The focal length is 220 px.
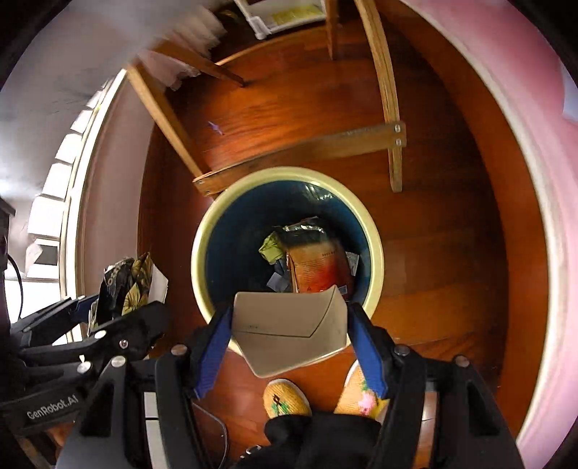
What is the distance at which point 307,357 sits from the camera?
9.8cm

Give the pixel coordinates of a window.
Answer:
[54,180]

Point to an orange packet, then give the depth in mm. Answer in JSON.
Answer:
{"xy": [318, 266], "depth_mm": 354}

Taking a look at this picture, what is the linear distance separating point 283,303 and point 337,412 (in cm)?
45.0

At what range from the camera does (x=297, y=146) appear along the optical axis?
0.347 m

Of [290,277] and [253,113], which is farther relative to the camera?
[253,113]

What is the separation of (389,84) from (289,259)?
1.086 feet

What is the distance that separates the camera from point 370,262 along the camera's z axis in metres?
0.232

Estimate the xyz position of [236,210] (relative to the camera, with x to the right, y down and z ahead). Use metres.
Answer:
(-0.075, -0.053, 0.303)

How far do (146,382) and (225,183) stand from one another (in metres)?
0.403

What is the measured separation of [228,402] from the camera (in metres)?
0.533

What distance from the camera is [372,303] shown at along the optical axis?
0.714 feet

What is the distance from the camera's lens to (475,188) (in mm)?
379

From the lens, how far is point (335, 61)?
518 millimetres

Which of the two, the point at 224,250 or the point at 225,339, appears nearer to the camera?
the point at 225,339

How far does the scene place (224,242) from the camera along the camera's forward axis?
325 millimetres

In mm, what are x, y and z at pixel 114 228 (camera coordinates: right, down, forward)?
(-502, -57, 486)

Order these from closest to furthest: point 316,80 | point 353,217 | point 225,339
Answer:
point 225,339 → point 353,217 → point 316,80

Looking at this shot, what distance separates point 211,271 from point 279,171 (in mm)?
167
